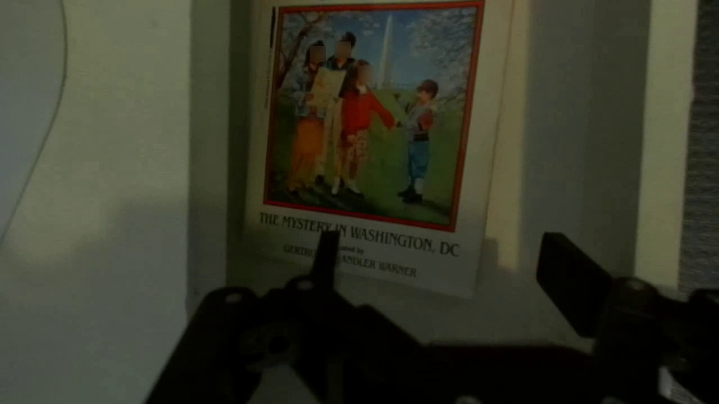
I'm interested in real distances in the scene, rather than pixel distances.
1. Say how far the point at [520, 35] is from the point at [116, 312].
205 millimetres
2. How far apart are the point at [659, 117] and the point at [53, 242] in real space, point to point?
208 millimetres
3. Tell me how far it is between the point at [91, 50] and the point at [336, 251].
101 millimetres
